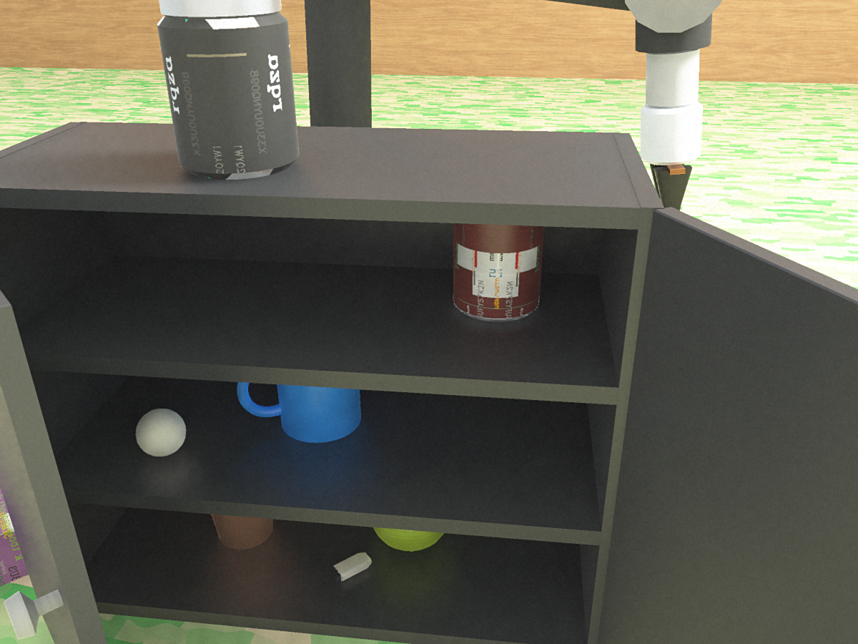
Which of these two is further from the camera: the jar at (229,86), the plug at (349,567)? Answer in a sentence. Between the jar at (229,86) and the plug at (349,567), the more distant from the lens is the plug.
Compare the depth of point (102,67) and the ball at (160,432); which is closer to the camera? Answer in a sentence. Of point (102,67) and the ball at (160,432), the one in front from the camera's view is the ball at (160,432).
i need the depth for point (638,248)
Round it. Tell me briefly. Looking through the camera, point (638,248) is about 49 centimeters away.
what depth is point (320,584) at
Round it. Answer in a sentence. The estimated depth of point (320,584) from the camera is 73 centimeters.
